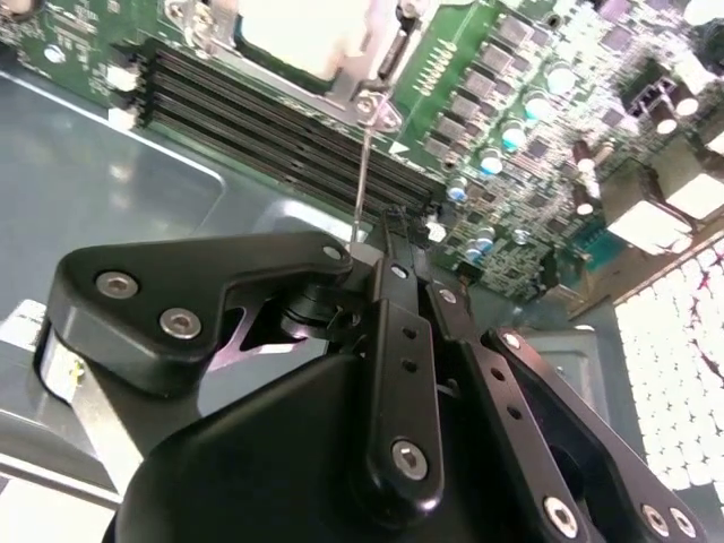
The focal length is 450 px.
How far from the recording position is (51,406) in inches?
3.07

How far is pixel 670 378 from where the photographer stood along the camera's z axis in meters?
0.150

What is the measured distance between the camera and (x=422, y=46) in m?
0.164

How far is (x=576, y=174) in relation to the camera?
0.188 metres

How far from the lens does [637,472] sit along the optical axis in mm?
87

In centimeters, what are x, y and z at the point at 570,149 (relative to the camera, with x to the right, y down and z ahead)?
(8.5, -4.8, 18.0)

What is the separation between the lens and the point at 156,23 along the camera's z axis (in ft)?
0.587

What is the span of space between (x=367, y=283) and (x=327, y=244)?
1.5 centimetres

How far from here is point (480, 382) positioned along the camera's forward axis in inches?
3.42

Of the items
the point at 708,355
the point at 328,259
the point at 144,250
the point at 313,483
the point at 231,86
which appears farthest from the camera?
the point at 231,86

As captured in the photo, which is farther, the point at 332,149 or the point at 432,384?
the point at 332,149

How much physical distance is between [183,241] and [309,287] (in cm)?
3.0

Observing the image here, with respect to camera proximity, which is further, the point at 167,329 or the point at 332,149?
the point at 332,149

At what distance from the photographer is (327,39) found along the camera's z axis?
16.2cm

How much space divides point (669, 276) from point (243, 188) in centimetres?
18.7

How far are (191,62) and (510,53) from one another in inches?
5.00

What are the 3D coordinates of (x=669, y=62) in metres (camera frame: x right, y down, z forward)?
(0.105, -0.070, 0.151)

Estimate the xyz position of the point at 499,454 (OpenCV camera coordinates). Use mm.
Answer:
(23, 30, 72)

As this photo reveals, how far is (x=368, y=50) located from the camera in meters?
0.163

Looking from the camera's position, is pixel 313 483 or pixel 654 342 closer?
pixel 313 483

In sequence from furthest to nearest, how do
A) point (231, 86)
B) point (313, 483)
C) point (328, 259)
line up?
point (231, 86) → point (328, 259) → point (313, 483)

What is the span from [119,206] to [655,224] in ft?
0.696

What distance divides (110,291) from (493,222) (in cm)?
17.8
